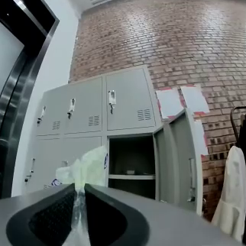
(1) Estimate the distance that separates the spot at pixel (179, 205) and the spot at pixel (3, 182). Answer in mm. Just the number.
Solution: 931
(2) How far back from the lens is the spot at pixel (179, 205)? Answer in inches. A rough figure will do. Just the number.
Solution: 14
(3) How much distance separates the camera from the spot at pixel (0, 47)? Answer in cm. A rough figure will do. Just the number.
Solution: 58
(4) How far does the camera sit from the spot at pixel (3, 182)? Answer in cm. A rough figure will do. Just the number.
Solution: 41
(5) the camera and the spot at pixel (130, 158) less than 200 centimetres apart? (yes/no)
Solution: yes
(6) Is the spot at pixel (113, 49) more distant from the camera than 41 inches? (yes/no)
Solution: yes
